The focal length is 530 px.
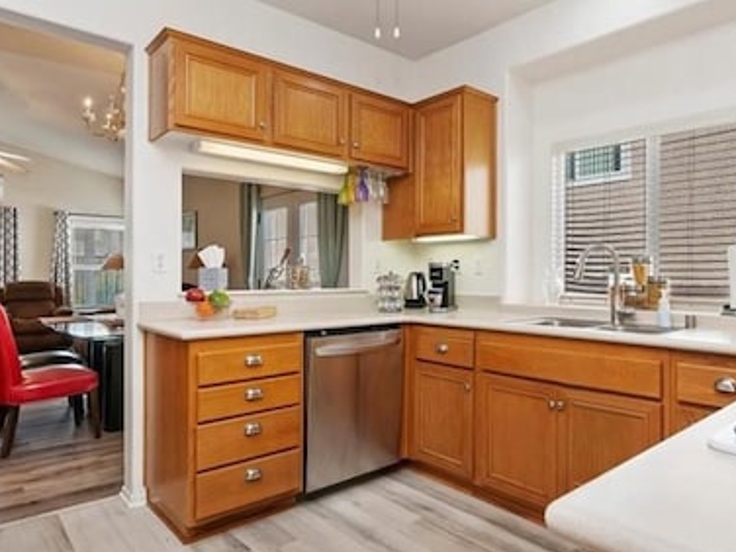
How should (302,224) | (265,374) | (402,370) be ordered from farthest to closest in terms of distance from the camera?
(302,224) → (402,370) → (265,374)

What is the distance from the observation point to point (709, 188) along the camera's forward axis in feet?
8.31

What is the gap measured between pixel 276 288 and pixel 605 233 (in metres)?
2.07

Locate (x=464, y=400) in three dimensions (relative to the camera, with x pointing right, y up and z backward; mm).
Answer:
(493, -618, -2657)

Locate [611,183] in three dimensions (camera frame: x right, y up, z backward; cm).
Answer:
(140, 54, -293)

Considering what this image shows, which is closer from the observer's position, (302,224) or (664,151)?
(664,151)

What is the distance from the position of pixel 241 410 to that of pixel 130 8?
6.62 feet

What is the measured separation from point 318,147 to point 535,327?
1558mm

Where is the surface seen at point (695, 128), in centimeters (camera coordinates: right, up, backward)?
(167, 75, -254)

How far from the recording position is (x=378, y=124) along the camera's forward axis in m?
3.28

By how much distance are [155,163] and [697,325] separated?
2732 millimetres

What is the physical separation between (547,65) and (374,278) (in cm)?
173

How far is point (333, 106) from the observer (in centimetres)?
309

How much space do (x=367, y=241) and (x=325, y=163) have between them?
64cm

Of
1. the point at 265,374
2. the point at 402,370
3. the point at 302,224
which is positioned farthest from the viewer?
the point at 302,224

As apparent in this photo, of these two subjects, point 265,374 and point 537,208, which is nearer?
point 265,374

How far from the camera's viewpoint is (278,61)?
3.05 meters

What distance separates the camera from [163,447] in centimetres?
252

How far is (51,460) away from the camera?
3.34 metres

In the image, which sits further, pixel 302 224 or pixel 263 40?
pixel 302 224

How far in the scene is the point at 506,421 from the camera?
8.07ft

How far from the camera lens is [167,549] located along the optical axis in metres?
2.27

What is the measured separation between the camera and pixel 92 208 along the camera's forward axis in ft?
27.1
